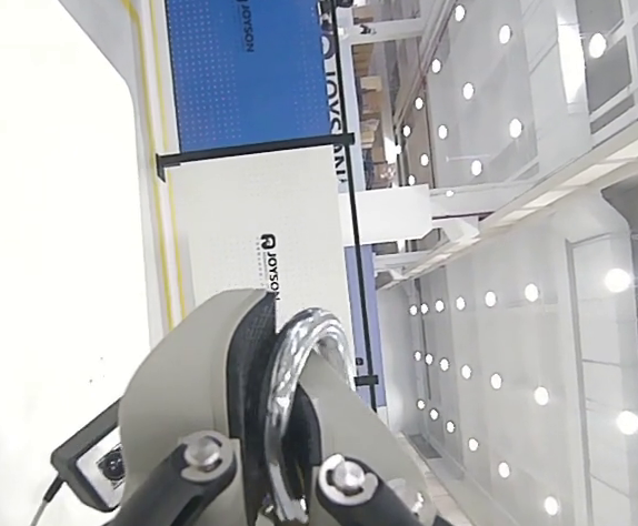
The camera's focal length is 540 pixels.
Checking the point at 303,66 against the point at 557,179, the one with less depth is the point at 303,66.
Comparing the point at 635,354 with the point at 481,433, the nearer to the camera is the point at 635,354.
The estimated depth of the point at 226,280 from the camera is 306 cm.
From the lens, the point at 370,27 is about 810 cm away.
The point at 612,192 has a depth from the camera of 657 cm.
